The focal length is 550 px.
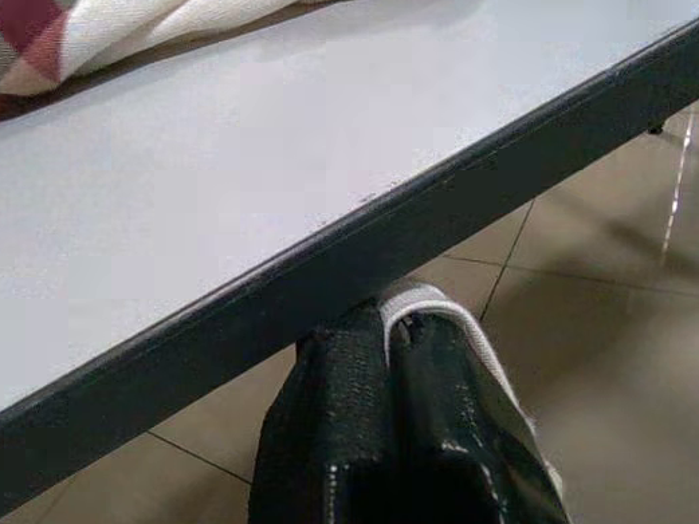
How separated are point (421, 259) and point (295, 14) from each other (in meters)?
0.116

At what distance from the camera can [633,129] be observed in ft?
0.372

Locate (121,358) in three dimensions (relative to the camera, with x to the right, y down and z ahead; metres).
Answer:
(-0.036, 0.015, 0.084)

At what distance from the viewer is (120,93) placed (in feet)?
0.546

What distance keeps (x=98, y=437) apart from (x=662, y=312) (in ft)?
3.325

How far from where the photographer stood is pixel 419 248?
0.098m

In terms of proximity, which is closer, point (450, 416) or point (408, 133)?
point (450, 416)

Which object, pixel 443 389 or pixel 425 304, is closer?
pixel 443 389

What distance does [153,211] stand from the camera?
0.111m

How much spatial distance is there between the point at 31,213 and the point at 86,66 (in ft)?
0.232

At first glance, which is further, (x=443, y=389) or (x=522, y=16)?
(x=522, y=16)

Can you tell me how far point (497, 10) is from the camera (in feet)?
0.459

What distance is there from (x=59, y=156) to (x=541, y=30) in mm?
126

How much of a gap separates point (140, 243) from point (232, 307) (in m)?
0.030

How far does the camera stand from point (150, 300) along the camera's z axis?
9.0 centimetres

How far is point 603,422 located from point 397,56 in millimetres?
825

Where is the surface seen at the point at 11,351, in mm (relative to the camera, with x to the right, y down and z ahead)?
(-59, 16, 91)

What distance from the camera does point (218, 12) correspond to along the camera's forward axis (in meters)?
0.165

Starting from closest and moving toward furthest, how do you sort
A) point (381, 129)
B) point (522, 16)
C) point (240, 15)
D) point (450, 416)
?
point (450, 416), point (381, 129), point (522, 16), point (240, 15)

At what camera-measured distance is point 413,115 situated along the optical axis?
0.110 meters

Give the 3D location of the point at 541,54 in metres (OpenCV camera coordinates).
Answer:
(0.040, -0.044, 0.116)

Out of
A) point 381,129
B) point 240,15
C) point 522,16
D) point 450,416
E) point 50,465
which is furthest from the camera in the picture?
point 240,15

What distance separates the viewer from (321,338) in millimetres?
87
